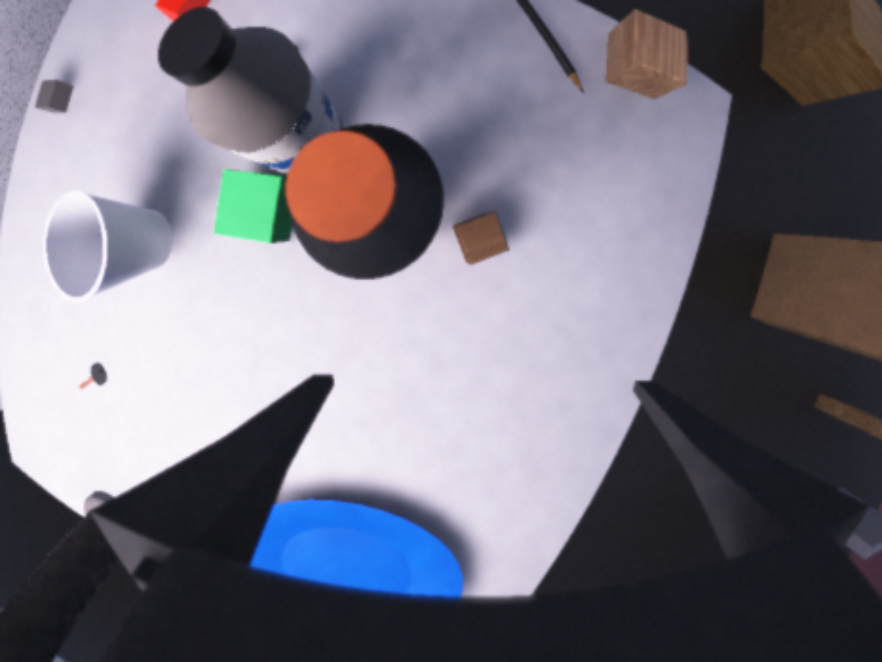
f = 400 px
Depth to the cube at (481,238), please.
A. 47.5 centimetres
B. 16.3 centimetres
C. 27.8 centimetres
C
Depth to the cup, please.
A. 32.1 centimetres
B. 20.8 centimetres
B
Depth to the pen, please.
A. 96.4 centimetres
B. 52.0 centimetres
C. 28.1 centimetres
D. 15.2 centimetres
C
